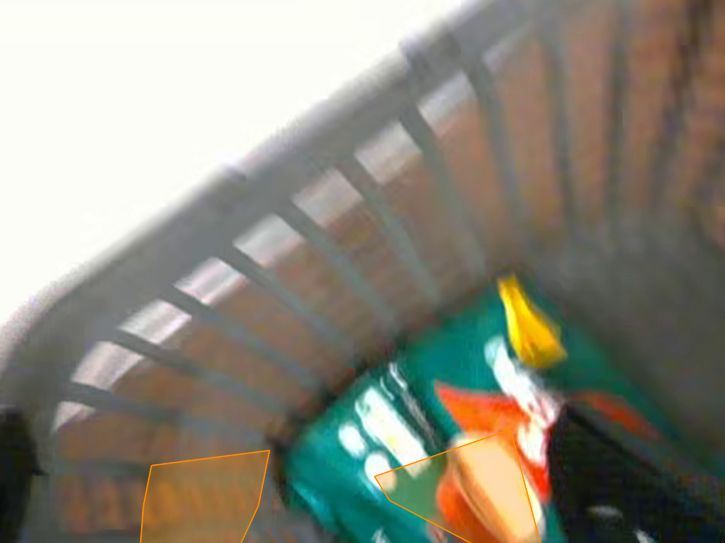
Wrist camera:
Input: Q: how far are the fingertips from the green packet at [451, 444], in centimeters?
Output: 27.5 cm
